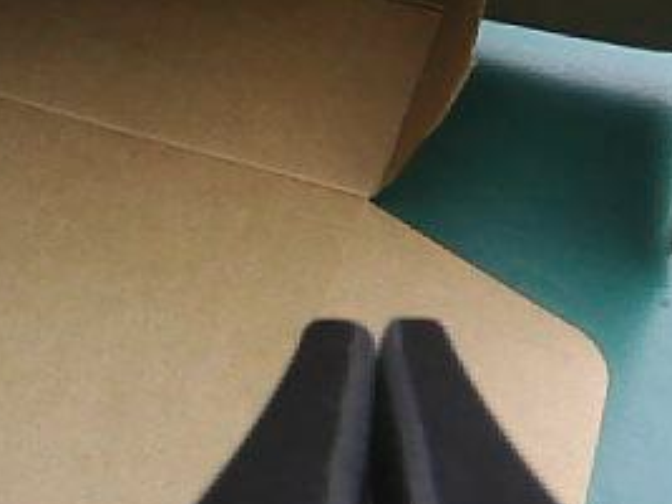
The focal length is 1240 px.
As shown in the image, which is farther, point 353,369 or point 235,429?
point 235,429

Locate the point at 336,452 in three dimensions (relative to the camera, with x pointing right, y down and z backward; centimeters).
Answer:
(0.0, 1.5, -9.5)

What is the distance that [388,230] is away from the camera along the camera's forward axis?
1.493 feet

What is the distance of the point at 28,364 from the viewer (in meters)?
0.416

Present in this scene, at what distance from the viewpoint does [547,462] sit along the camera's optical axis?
40.6 cm

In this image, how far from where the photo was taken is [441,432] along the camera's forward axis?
0.098 m

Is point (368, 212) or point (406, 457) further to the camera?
point (368, 212)

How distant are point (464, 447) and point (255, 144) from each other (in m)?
0.384

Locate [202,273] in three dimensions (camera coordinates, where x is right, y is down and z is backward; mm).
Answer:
(-46, 7, -440)

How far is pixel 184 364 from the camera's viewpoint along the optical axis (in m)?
0.419

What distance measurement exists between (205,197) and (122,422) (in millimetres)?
91

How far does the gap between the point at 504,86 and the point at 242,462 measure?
16.66 inches

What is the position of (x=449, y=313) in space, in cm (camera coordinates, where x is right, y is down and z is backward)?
(3.9, 2.1, -43.6)

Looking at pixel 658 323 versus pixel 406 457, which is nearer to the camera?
pixel 406 457

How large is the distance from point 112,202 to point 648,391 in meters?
0.198

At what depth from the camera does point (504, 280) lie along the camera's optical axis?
447 mm

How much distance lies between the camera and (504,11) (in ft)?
1.650

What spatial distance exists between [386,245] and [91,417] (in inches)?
4.63

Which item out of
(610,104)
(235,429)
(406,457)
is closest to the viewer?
(406,457)

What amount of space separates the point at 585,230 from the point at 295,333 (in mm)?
116

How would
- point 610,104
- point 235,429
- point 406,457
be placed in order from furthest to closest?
point 610,104 > point 235,429 > point 406,457

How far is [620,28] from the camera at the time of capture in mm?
488

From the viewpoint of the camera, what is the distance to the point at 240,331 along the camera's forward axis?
0.427 m
